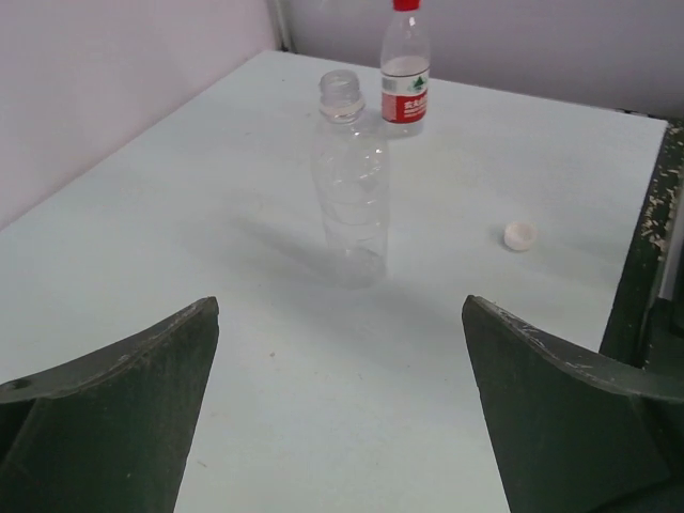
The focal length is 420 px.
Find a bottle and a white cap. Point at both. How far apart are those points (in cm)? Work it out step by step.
Bottle: at (350, 157), depth ≈ 30.8 cm
White cap: at (518, 234), depth ≈ 43.7 cm
Gap across the image ≈ 18.5 cm
Depth gap = 43.7 - 30.8 = 12.9 cm
Total distance = √(gap across the image² + depth gap²) = √(18.5² + 12.9²) = 22.6 cm
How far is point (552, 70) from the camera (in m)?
0.64
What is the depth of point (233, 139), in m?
0.64
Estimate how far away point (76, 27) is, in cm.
56.0
